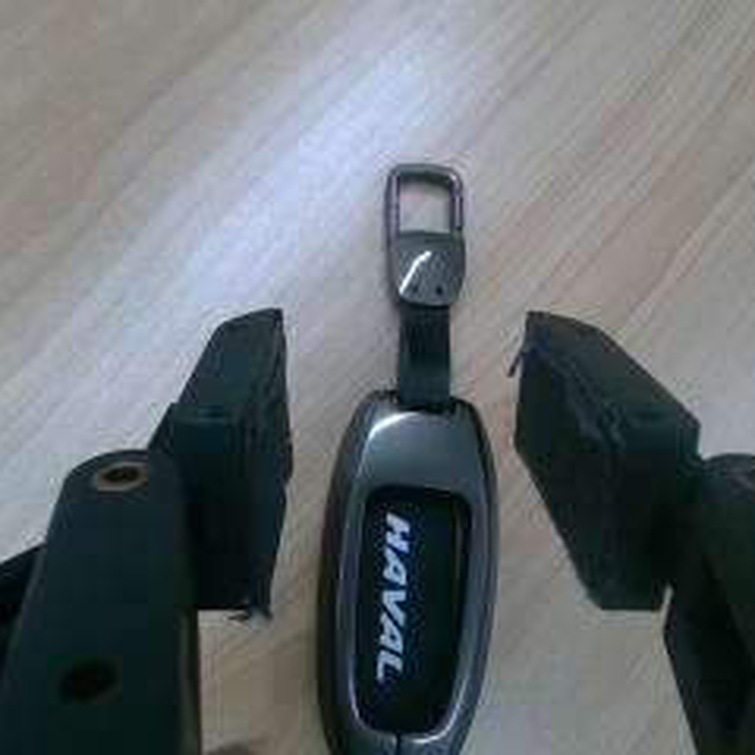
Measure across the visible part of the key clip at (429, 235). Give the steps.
Physical size ≈ 2.0 cm
Endpoints: (388, 235), (460, 235)
Size in the image = 460 - 388 = 72 px
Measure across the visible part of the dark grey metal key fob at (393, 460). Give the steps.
Physical size ≈ 3.7 cm
Endpoints: (339, 457), (493, 466)
Size in the image = sqrt((493 - 339)^2 + (466 - 457)^2) = 154 px
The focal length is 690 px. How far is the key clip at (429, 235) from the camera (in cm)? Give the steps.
Distance = focal length * physical size / size in the image = 690 * 2.0 / 72 = 19.2 cm
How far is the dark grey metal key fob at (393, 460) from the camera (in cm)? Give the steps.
Distance = focal length * physical size / size in the image = 690 * 3.7 / 154 = 16.6 cm
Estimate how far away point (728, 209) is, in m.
0.202
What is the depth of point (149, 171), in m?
0.187
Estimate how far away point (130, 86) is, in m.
0.191
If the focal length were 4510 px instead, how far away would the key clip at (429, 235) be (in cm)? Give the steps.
Distance = focal length * physical size / size in the image = 4510 * 2.0 / 72 = 125.3 cm
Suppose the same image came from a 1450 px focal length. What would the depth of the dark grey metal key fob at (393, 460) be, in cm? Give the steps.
Distance = focal length * physical size / size in the image = 1450 * 3.7 / 154 = 34.8 cm
